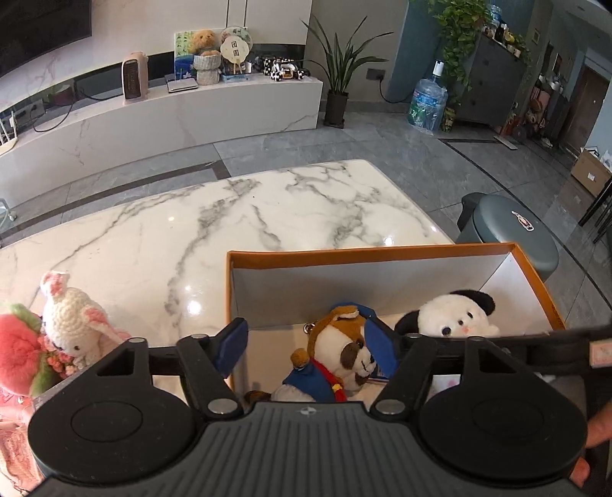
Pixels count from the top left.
1. Tell me by how much the white TV bench seen at [172, 111] is farther from the camera than the white crochet bunny seen at [77, 321]. Use inches. Digits only.
37.7
2. Let me know whether the plush dog seen at [337, 352] is farther from the camera than 10 inches. Return a boolean.
false
3. The spot at pixel [317, 36]: less than 20 inches from camera? Return a boolean.
false
4. How far into the scene is the orange-rimmed white box seen at [344, 255], counting from the camera? Use inches. Digits only.
8.4
5. Figure out whether the grey-green lidded bin seen at [513, 233] or the spot at pixel [193, 222] is nearer the camera.
spot at pixel [193, 222]
